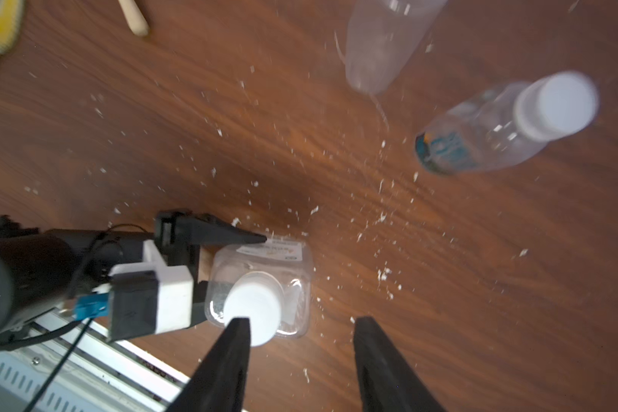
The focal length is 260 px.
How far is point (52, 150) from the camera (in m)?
0.329
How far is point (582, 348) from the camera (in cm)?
33.4
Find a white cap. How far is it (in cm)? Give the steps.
Pixel: (555, 106)
Edge pixels: (545, 78), (567, 135)
Apparent size = √((567 - 545)² + (135 - 78)²) = 61 px
Real size ≈ 3.9 cm
Distance = focal length · real size / apparent size = 260 · 3.9 / 61 = 16.6 cm
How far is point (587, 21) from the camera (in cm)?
34.9
